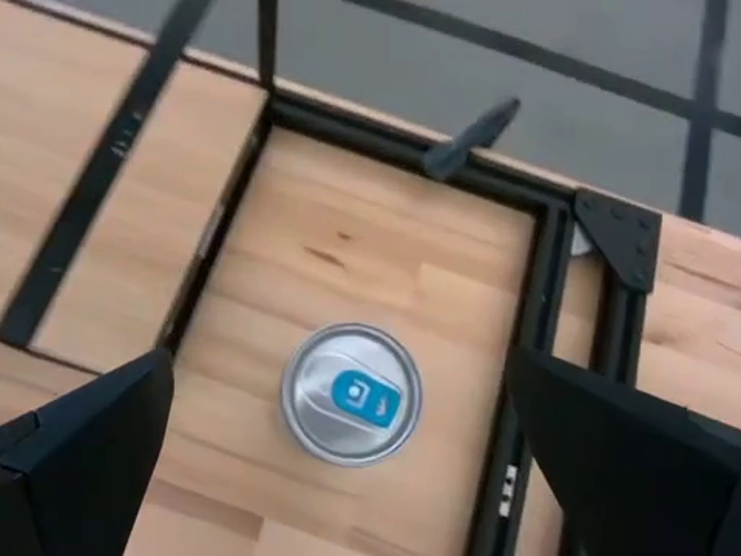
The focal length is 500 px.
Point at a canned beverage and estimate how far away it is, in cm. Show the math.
Pixel: (351, 388)
Endpoints: (351, 323), (351, 465)
Apparent size = 465 - 323 = 142 px
Real size ≈ 8.4 cm
Distance = focal length × real size / apparent size = 500 × 8.4 / 142 = 29.6 cm
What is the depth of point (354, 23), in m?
1.449
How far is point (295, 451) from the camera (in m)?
0.305
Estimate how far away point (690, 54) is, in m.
1.534
